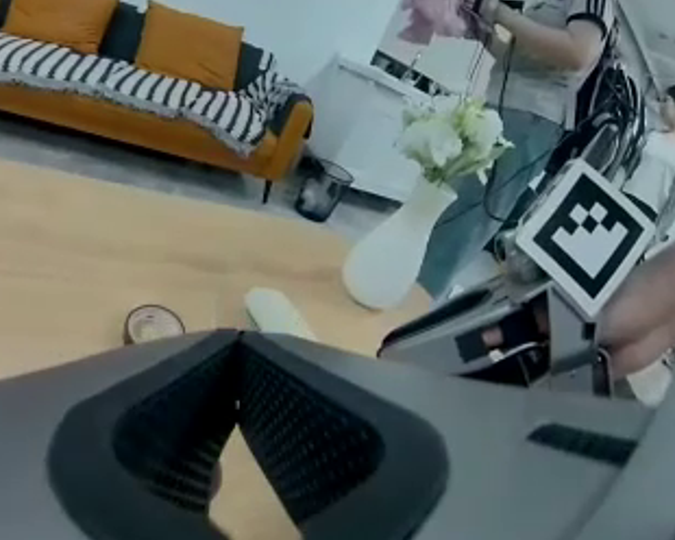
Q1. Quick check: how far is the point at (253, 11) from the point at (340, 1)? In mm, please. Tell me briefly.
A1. As the crow flies, the point at (253, 11) to the point at (340, 1) is 552 mm.

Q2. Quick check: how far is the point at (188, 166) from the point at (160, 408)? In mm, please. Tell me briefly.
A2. As the crow flies, the point at (188, 166) to the point at (160, 408) is 1613 mm.

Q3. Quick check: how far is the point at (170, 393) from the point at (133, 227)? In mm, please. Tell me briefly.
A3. As the crow flies, the point at (170, 393) to the point at (133, 227) is 372 mm.

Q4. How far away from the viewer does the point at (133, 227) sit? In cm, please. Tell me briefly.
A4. Along the camera's viewing axis, the point at (133, 227) is 36.5 cm out.

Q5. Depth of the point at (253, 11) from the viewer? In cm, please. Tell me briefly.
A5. The point at (253, 11) lies at roughly 138.6 cm from the camera.

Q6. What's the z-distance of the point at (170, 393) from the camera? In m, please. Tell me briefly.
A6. The z-distance from the camera to the point at (170, 393) is 0.073 m.

